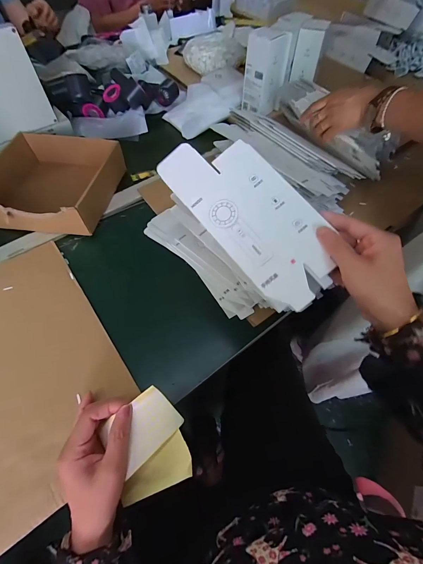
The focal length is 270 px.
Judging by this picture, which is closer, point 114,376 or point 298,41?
point 114,376

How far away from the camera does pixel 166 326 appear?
1.879 feet

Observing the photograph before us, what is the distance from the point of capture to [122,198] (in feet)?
1.97

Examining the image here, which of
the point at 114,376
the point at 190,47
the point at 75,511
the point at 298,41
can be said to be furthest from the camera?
the point at 190,47

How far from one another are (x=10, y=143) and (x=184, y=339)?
0.58 metres

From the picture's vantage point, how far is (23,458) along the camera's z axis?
1.201 feet

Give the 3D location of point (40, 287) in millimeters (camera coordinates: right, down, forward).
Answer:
(-307, 10, 481)

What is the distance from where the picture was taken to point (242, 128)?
61.4 cm

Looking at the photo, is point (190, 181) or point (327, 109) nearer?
point (190, 181)

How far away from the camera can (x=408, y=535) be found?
0.21 metres

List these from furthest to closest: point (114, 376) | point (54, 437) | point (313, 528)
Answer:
point (114, 376)
point (54, 437)
point (313, 528)

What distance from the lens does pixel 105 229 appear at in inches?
22.00

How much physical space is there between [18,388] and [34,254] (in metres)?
0.25

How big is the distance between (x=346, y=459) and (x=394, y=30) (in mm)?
1509

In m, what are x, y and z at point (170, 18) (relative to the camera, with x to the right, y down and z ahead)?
(-0.153, -0.988, 1.005)

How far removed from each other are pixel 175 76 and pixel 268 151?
1.790ft

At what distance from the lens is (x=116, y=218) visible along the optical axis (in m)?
0.57

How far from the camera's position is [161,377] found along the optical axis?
0.54 meters

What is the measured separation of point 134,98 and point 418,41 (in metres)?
0.99

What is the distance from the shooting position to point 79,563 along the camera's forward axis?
0.27 m

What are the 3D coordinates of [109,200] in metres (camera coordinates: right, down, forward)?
(-0.224, -0.180, 0.590)

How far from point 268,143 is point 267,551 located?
0.63 m

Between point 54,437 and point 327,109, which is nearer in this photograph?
point 54,437
